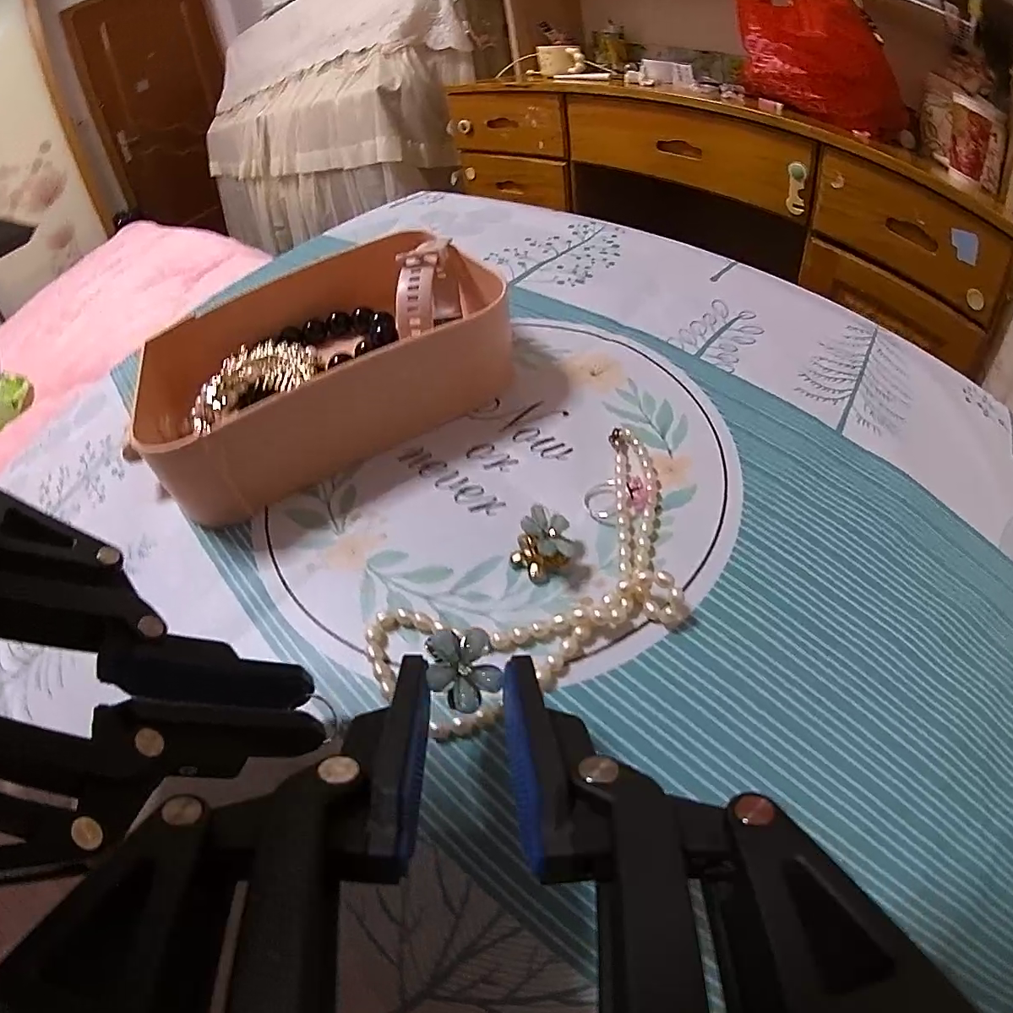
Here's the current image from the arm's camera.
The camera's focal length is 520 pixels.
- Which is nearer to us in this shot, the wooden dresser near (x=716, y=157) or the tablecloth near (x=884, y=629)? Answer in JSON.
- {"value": "tablecloth"}
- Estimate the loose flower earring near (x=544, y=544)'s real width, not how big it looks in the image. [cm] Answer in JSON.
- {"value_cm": 2.0}
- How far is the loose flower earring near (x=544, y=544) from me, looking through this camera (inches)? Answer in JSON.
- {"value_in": 6.5}
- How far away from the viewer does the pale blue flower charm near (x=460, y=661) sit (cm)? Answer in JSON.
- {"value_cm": 13.8}
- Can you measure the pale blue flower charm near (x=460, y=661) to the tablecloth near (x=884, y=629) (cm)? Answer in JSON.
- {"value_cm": 14.7}
